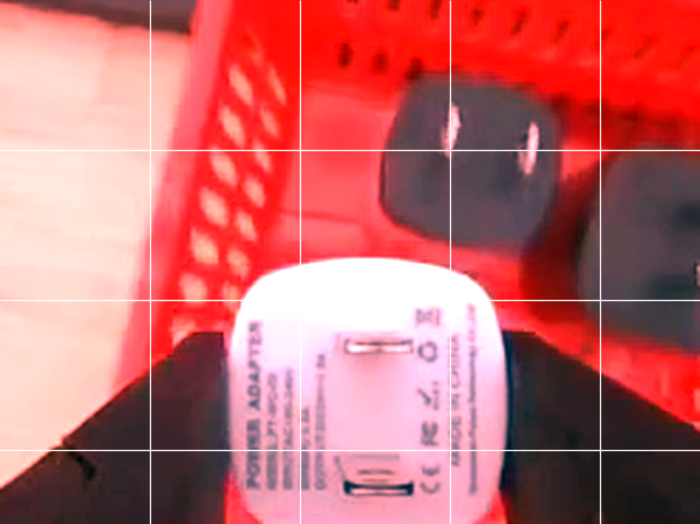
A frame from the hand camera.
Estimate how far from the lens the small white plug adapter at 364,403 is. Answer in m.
0.095 m
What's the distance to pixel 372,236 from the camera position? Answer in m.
0.184 m
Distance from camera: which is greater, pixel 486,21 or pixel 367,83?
pixel 367,83
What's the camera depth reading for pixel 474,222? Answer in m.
0.151 m
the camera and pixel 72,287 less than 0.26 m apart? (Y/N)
Y
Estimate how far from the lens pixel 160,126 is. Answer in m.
0.187 m
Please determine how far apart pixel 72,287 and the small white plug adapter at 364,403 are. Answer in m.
0.108 m
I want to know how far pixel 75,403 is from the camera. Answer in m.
0.184 m
